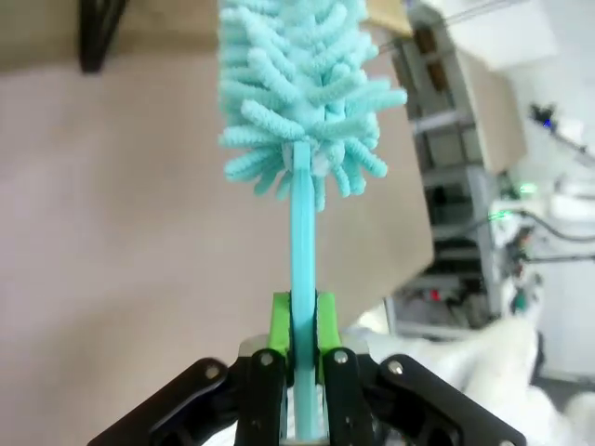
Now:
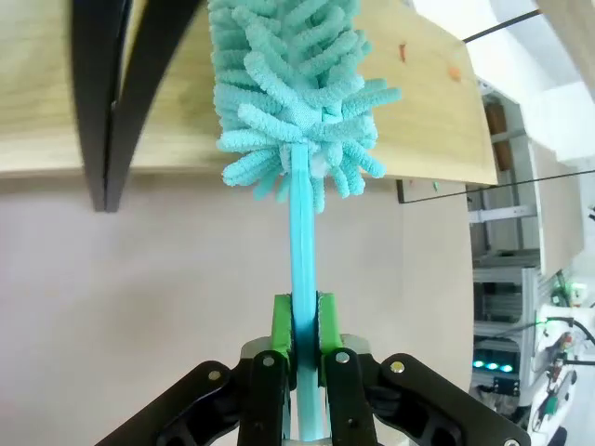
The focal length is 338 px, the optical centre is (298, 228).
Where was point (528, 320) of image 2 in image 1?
[481, 216]
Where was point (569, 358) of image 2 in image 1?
[529, 257]
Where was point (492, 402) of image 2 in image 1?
[462, 309]
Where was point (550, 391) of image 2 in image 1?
[518, 288]
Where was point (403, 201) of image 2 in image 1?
hidden
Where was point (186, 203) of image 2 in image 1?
[153, 68]
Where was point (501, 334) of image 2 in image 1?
[457, 236]
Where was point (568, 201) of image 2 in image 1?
[505, 107]
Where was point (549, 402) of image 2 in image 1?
[519, 298]
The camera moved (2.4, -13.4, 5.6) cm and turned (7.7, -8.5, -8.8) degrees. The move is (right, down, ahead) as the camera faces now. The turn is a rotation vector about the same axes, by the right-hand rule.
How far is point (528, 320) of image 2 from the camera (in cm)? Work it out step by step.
In image 1: (481, 216)
Lens distortion: too large to triangulate
Depth by eye ~ 121.3 cm
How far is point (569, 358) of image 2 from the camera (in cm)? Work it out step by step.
In image 1: (529, 257)
Lens distortion: too large to triangulate
Depth by eye ~ 142.9 cm
